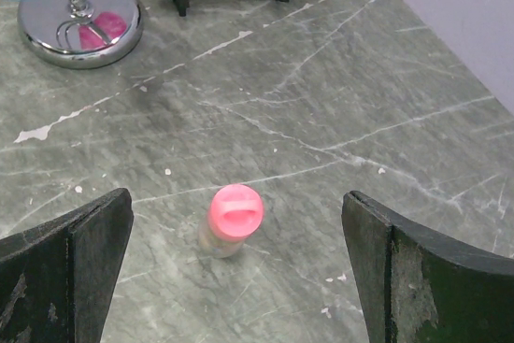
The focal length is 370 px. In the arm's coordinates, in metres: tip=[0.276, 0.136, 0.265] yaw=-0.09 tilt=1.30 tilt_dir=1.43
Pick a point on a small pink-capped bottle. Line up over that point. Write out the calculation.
Small pink-capped bottle: at (235, 218)
Going straight down, the gripper lands at: (201, 266)
Gap right in the picture ≈ 0.016 m
Gap up in the picture ≈ 0.022 m
Picture right, in the arm's axes = (cos(yaw), sin(yaw)) = (cos(-0.09), sin(-0.09)) = (0.996, -0.090)
Picture up, in the arm's axes = (-sin(yaw), cos(yaw)) = (0.090, 0.996)
Move = gap right · picture right + gap up · picture up = 0.016 · (0.996, -0.090) + 0.022 · (0.090, 0.996) = (0.018, 0.020) m
Target = tip + move = (0.276, 0.136) + (0.018, 0.020) = (0.294, 0.156) m
Distance to move = √(0.018² + 0.020²) = 0.027 m
Lined up to begin with (within 0.02 m)? 0.027 ≥ 0.02, so no
